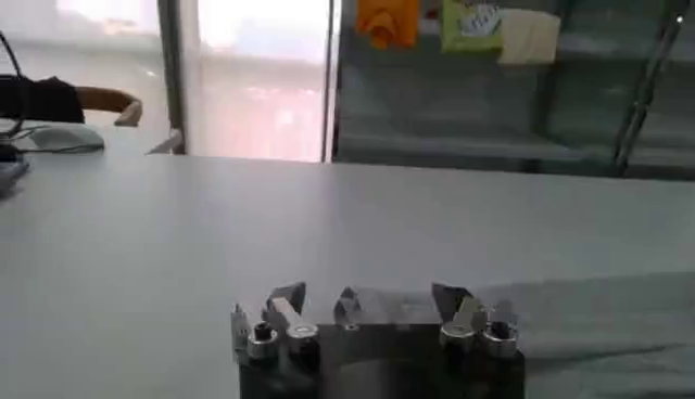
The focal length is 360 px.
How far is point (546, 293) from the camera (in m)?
0.32
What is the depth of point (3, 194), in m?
0.42
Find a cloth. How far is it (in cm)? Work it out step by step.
Position in the image: (387, 16)
Edge pixels: (357, 24), (417, 24)
Span in the image = 417 - 357 = 60 px
True span ≈ 17.7 cm
Distance from the camera = focal length × true span / span in the image = 360 × 17.7 / 60 = 106.2 cm
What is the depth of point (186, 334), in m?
0.24
